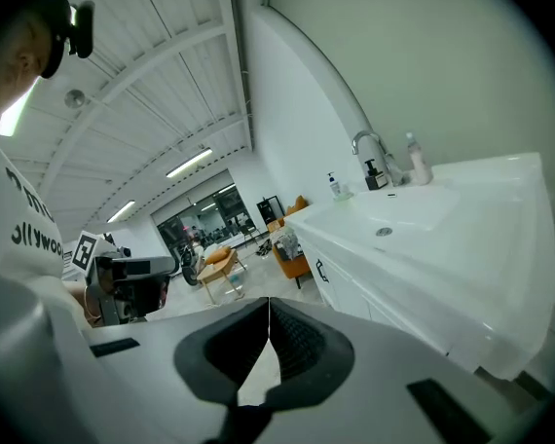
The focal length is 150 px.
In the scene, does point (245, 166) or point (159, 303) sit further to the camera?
point (245, 166)

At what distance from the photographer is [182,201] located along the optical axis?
3778mm

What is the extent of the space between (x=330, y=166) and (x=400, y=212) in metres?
0.697

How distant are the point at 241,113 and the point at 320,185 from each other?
7.664 ft

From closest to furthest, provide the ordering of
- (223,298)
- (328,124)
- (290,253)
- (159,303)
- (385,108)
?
1. (159,303)
2. (385,108)
3. (328,124)
4. (290,253)
5. (223,298)

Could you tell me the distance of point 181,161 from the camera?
117.34 inches

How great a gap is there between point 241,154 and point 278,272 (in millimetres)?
3386

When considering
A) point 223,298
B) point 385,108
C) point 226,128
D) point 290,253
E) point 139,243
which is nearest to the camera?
point 385,108

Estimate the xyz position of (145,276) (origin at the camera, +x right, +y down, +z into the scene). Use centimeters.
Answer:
(-18.7, 7.6, 15.7)

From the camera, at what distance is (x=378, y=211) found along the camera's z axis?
1.941 ft

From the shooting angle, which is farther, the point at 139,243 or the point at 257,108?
the point at 139,243

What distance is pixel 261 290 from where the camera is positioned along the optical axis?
1.716m

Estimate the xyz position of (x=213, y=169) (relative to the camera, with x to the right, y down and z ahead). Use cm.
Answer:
(-178.9, -148.3, 381.7)

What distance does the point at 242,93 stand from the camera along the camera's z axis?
1.883 m

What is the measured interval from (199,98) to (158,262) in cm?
278.0

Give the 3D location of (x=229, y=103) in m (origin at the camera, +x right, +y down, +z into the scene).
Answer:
(-0.877, -2.215, 2.237)

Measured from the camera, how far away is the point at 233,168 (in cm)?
386.4

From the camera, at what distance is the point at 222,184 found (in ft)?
12.713

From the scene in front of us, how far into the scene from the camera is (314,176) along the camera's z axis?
140.2 centimetres

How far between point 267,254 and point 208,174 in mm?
2793

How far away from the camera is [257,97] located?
175.2cm

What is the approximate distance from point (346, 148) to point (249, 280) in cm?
206.7

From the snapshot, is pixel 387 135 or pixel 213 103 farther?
pixel 213 103
